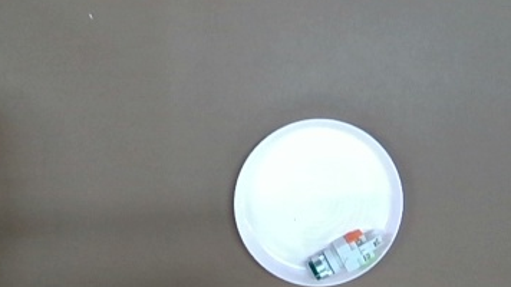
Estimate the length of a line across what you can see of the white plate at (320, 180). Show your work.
Actual span ≈ 18.4 cm
Edges: (234, 203), (402, 203)
Span in pixels = 402 − 234 = 168 px
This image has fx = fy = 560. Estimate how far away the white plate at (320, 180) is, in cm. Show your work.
Depth = focal length × actual span ÷ span in pixels = 560 × 18.4 ÷ 168 = 61.3 cm
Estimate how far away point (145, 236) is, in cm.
63.0
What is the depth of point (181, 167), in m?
0.621
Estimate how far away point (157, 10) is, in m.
0.602
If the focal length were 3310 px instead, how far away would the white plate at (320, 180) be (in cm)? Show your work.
Depth = focal length × actual span ÷ span in pixels = 3310 × 18.4 ÷ 168 = 362.5 cm
